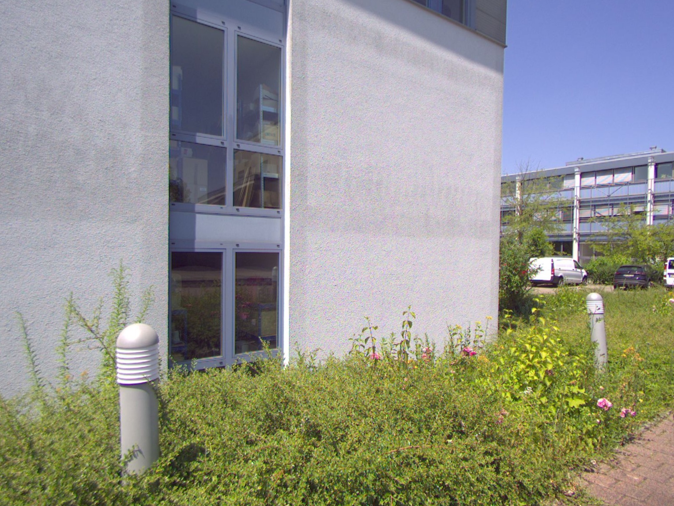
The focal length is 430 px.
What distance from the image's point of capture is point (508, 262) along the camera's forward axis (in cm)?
1603

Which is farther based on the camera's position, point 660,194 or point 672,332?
point 660,194

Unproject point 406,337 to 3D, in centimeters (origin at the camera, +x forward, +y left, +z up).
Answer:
(872, -140, -163)

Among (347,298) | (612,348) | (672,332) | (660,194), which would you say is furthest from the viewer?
(660,194)

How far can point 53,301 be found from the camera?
203 inches

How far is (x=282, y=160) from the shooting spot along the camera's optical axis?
7075 mm

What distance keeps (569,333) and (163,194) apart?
5.81 meters

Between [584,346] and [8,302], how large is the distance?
695cm

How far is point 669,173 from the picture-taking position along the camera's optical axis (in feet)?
121

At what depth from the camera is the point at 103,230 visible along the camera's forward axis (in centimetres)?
549

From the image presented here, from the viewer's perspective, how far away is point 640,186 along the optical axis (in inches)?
1522

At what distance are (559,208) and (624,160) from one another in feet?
23.0

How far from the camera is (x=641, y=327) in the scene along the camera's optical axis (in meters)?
6.74

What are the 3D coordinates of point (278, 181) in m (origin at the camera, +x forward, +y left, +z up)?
(7.21, 0.97, 1.13)

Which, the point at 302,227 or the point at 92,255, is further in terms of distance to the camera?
the point at 302,227

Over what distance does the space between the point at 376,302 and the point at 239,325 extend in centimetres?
306

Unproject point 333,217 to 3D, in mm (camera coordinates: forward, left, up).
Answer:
(7642, 62, 598)

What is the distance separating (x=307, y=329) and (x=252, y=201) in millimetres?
2257

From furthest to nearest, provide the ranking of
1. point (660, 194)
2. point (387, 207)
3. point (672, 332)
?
point (660, 194), point (387, 207), point (672, 332)

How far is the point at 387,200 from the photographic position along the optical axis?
27.2 feet

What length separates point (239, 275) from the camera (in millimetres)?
8714

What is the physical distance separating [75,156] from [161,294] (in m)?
1.94

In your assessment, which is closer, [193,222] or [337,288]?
[193,222]
